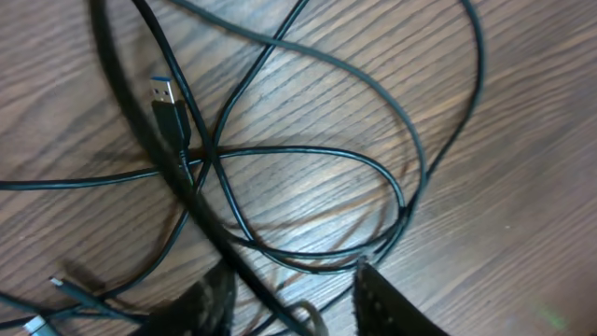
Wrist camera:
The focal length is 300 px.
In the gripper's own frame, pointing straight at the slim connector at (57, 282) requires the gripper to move down.
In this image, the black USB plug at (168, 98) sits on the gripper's left.
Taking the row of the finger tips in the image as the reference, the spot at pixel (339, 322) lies below it.
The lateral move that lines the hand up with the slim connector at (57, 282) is 158mm left.
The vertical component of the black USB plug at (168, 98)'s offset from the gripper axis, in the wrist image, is 35mm up.
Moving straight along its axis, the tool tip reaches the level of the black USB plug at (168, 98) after 91mm.
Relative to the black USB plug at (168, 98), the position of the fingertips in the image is lower.
